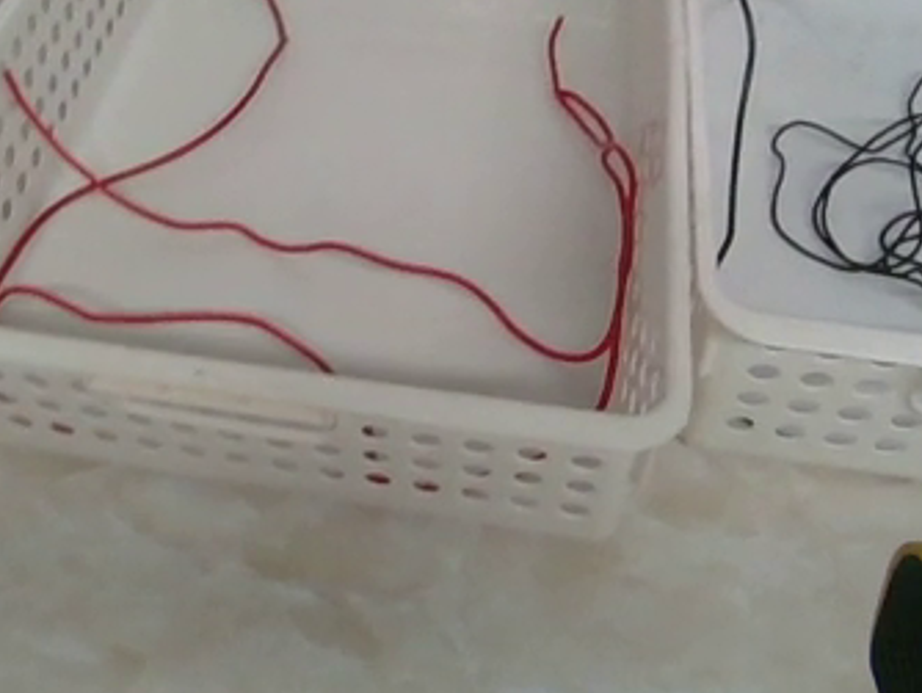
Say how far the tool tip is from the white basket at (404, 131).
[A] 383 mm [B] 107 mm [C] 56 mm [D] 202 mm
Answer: A
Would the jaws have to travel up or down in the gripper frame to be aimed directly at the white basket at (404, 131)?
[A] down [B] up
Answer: A
